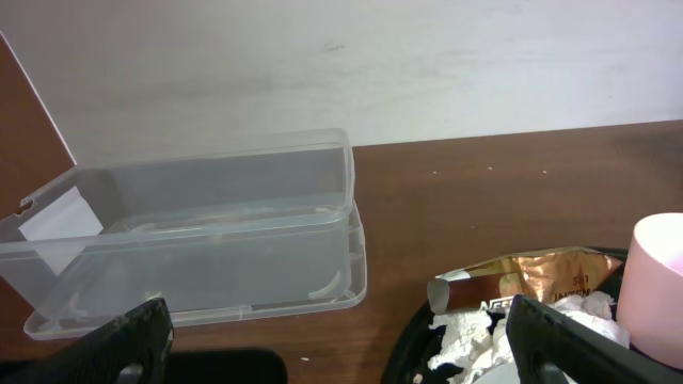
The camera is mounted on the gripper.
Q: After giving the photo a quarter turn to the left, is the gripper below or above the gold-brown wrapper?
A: Below.
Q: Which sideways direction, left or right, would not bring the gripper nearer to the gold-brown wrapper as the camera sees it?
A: Left.
